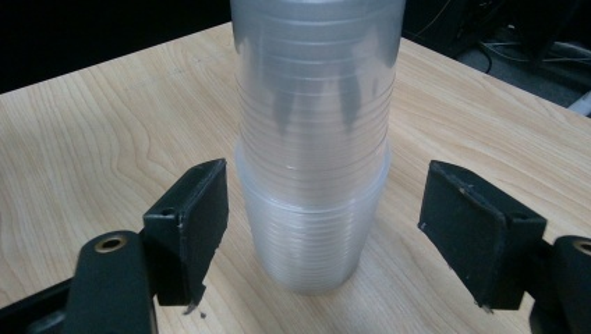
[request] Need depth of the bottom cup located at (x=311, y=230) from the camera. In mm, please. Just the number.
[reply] 129
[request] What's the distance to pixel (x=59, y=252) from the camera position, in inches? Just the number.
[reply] 8.1
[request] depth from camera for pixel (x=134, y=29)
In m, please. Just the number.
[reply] 0.448
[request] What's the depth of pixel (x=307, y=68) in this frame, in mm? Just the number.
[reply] 83
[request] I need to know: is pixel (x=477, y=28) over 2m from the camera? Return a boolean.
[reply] False
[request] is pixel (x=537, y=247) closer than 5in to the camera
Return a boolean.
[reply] True
